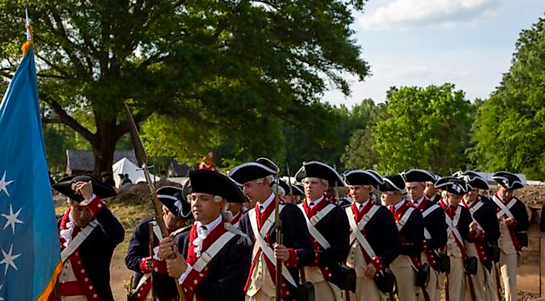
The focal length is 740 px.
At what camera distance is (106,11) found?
83.8ft

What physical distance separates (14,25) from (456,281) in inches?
776

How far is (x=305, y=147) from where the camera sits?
69.7m

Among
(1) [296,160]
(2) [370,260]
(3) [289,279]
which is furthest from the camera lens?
(1) [296,160]

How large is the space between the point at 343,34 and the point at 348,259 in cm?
2176

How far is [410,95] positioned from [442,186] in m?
49.3

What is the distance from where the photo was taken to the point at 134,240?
21.1 ft

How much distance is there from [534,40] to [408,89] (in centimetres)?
1292

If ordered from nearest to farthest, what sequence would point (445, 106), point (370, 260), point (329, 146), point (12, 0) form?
point (370, 260) → point (12, 0) → point (329, 146) → point (445, 106)

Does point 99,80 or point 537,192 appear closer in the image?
point 537,192

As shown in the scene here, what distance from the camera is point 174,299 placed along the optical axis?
17.9ft

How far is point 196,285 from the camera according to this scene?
4.64 m

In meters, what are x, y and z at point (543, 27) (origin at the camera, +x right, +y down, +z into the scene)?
(17.34, -7.90, 47.47)

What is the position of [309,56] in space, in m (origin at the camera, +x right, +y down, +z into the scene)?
(1.46, -3.65, 28.98)

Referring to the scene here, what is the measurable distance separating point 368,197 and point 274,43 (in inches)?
828

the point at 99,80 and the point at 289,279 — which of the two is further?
the point at 99,80

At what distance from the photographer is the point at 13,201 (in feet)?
16.3

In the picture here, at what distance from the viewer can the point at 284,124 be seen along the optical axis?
112 feet

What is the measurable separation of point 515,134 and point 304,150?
29.7 metres

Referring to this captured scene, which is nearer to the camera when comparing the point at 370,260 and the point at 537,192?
the point at 370,260

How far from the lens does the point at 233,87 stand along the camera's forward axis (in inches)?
1073

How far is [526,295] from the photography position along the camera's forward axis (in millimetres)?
12596

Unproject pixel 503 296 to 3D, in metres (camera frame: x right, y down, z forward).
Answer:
(3.63, 2.28, 11.65)
